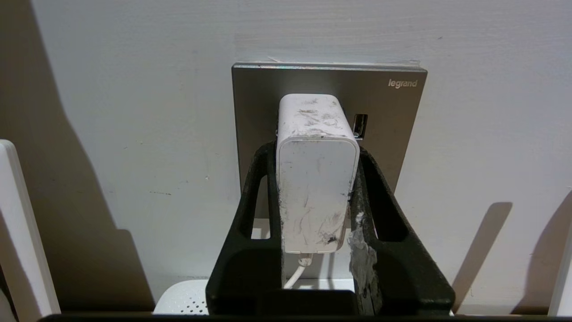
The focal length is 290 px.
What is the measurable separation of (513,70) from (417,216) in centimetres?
9.7

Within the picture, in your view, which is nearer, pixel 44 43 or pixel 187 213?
pixel 44 43

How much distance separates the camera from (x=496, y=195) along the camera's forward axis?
0.183m

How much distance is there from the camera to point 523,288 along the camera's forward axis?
0.226 metres

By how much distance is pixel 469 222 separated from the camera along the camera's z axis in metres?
0.195

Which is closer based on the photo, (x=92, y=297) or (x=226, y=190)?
(x=226, y=190)

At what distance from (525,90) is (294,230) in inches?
5.60

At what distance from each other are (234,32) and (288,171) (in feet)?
0.247

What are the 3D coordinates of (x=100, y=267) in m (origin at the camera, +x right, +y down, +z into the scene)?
(-0.135, 0.075, 0.212)

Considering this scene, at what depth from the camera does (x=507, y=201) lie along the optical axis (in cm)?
18.6

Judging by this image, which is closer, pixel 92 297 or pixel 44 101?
pixel 44 101

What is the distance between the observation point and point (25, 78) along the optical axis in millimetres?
145

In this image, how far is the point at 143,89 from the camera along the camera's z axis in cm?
14.9

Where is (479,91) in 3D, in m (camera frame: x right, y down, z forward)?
(0.103, -0.038, 0.153)

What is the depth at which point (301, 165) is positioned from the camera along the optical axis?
0.108 metres

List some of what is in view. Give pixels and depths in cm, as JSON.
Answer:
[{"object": "adapter", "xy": [317, 179], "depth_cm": 11.1}, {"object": "brushed-grey wall socket", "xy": [259, 102], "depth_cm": 14.2}]

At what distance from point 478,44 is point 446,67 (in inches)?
0.69

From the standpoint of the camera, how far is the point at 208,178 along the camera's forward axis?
0.578ft
